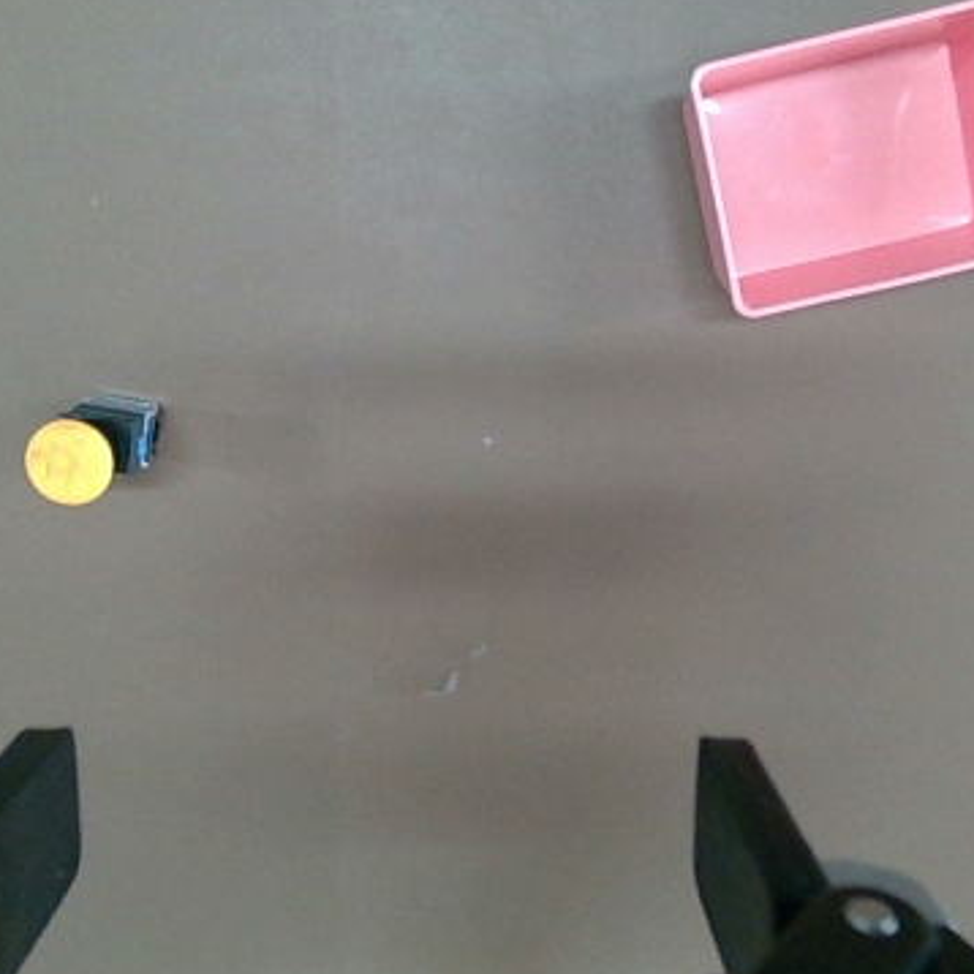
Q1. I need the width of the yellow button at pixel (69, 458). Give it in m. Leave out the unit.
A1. 0.039

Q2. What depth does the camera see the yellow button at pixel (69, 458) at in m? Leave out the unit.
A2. 0.467

